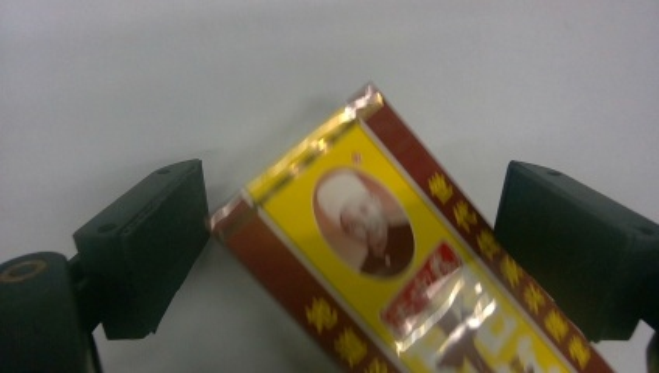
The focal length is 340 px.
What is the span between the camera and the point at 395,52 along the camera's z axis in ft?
0.431

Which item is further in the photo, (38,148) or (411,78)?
(411,78)

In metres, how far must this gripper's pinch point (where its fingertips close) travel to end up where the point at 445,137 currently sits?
0.045

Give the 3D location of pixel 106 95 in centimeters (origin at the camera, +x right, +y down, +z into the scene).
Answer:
(-7.2, -2.9, 10.8)

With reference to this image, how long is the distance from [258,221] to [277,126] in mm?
50

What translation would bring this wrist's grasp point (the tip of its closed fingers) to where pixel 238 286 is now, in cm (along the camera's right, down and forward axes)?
(-4.2, 3.3, 0.7)

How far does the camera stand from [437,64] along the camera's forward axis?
0.134 metres

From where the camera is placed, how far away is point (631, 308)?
0.065 meters

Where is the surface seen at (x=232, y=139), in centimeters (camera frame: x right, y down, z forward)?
(-3.3, -1.6, 11.5)

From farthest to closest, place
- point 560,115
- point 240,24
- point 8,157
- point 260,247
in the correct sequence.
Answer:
point 560,115 → point 240,24 → point 8,157 → point 260,247

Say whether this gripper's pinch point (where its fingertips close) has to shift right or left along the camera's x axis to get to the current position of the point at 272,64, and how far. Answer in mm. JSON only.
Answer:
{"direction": "left", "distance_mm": 31}

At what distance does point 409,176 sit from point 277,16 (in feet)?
0.272

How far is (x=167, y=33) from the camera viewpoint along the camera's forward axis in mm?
116

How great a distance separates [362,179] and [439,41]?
8.6 centimetres

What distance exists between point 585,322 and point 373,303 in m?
0.044

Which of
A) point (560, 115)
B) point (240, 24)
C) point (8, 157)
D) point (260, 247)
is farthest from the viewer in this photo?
point (560, 115)

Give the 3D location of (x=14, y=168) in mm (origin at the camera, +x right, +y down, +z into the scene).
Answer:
(-93, -5, 99)

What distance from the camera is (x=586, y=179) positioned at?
146 millimetres

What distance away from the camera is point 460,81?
13.6 centimetres

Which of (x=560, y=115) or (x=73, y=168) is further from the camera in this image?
(x=560, y=115)

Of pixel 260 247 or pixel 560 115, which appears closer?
pixel 260 247

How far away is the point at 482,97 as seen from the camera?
137 mm

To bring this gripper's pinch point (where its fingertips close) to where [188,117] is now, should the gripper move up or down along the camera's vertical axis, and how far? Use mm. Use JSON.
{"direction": "up", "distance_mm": 25}

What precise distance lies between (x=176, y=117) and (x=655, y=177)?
209 millimetres

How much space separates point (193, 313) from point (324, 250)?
0.062 meters

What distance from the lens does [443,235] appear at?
0.286 feet

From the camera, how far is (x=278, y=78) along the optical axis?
12.2 centimetres
